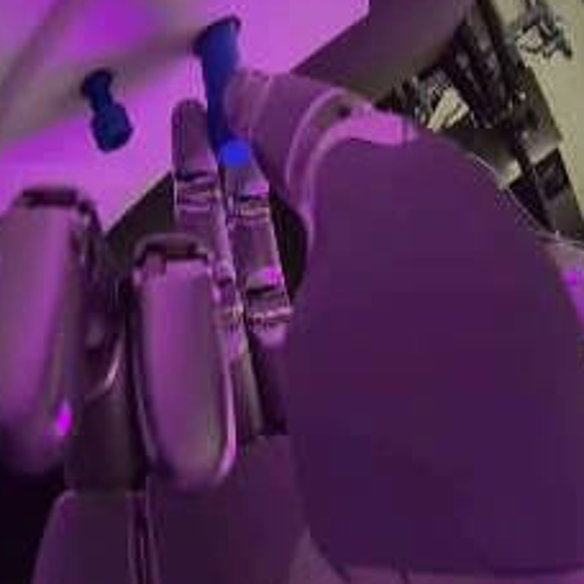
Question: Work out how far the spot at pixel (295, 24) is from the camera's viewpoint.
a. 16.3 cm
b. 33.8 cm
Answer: a

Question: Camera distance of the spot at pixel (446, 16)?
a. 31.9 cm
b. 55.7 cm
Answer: a

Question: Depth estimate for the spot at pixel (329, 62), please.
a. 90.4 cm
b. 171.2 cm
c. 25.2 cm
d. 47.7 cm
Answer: c

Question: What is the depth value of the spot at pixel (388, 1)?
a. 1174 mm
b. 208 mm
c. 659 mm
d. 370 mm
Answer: b

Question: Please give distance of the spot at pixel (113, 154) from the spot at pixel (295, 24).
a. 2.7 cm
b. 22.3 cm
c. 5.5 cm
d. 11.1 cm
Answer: d

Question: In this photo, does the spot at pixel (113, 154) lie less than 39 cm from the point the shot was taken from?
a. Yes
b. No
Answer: a

